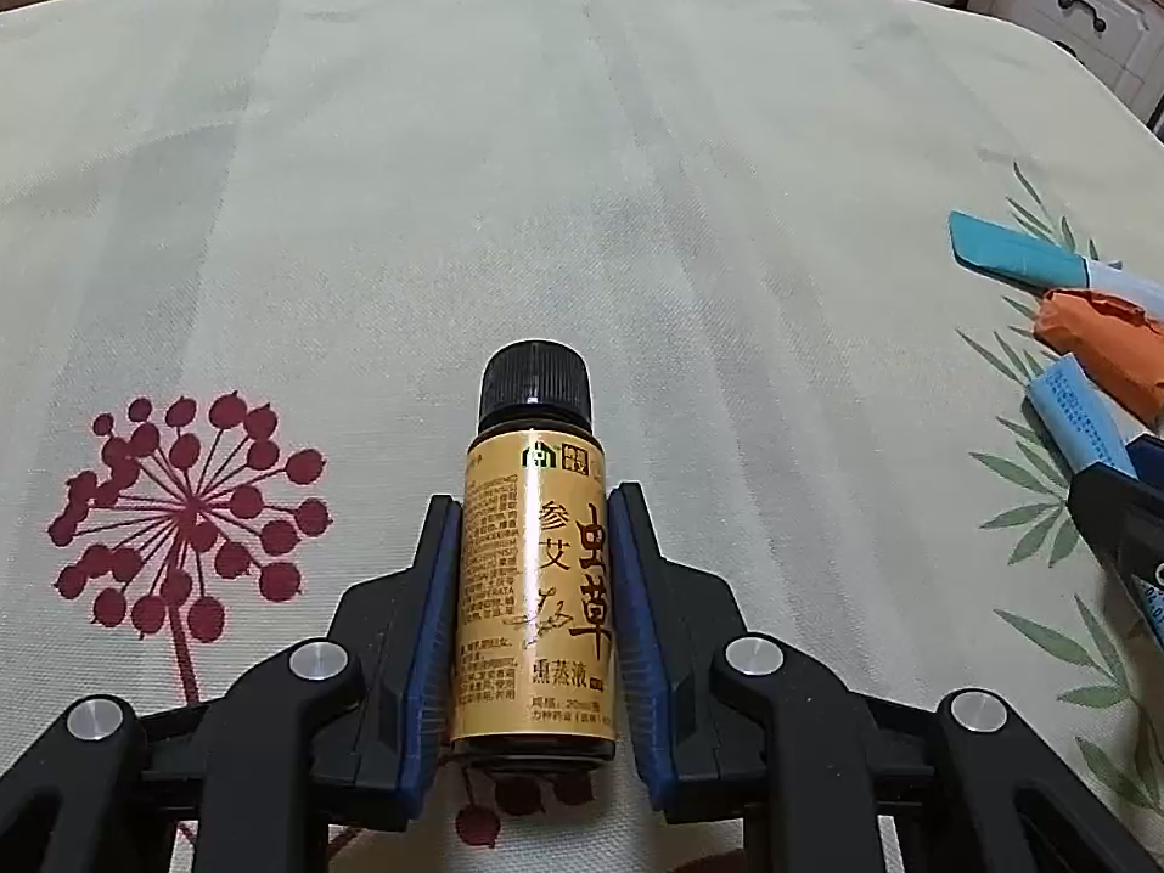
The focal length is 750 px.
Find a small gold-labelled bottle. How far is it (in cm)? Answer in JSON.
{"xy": [533, 698], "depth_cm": 8.7}
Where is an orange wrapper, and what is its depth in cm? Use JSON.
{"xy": [1128, 353], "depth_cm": 16.4}
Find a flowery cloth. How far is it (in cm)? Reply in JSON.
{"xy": [52, 347], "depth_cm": 14.5}
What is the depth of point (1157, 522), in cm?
11.4
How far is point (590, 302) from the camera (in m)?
0.169
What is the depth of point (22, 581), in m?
0.110
